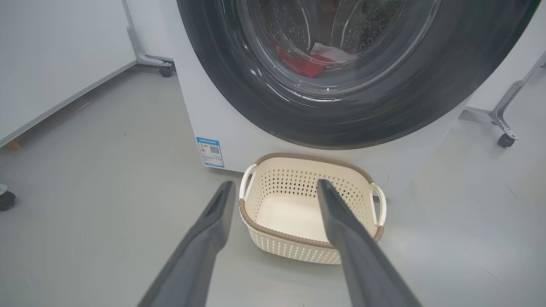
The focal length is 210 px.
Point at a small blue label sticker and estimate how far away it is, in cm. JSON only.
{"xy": [209, 145], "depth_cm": 58.5}
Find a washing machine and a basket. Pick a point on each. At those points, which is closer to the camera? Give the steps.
Washing machine: at (336, 79), depth ≈ 42.5 cm
Basket: at (279, 209), depth ≈ 57.3 cm
Depths: 42.5 < 57.3
Answer: washing machine
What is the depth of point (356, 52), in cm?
42.0
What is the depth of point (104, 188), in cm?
59.8
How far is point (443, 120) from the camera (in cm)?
40.3
